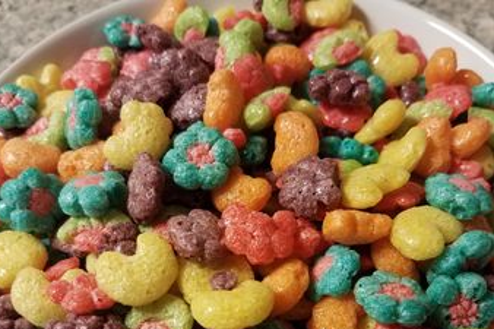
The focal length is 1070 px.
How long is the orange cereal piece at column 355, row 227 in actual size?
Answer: 1.3 centimetres
